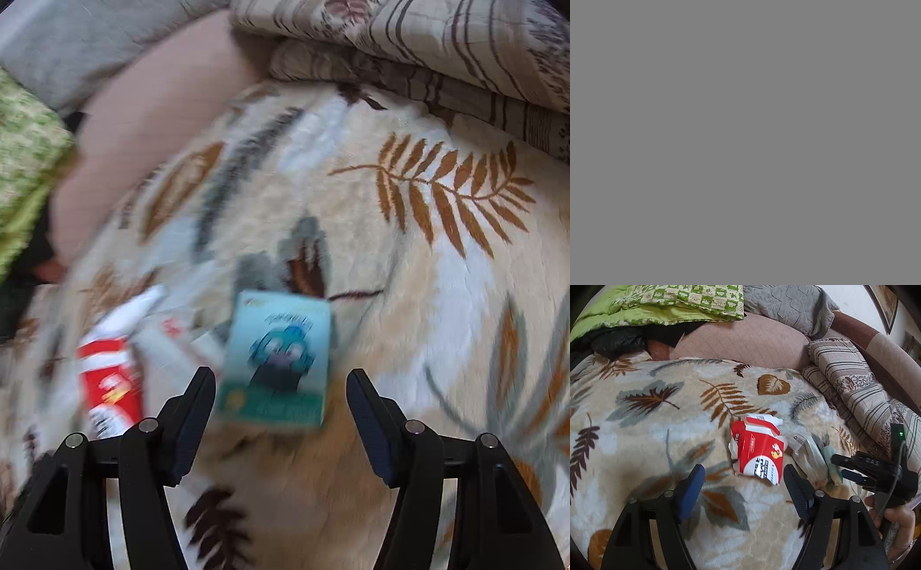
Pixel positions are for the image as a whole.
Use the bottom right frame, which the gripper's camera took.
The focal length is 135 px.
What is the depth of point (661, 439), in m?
0.16
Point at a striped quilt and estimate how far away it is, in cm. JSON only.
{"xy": [855, 390], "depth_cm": 36.7}
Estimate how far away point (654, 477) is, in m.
0.13
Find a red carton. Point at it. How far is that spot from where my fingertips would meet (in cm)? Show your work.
Where the fingertips would meet: pixel (744, 466), depth ≈ 13.1 cm
Red carton: pixel (758, 454), depth ≈ 17.6 cm
Ahead = object depth - fingertip depth = 17.6 - 13.1 = 4.5 cm
Right of the fingertips ≈ 1.9 cm
Down from the fingertips ≈ -0.4 cm
Straight-line distance = √(ahead² + right² + down²) = √(4.5² + 1.9² + (-0.4)²) = 4.9 cm
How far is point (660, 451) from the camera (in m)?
0.15
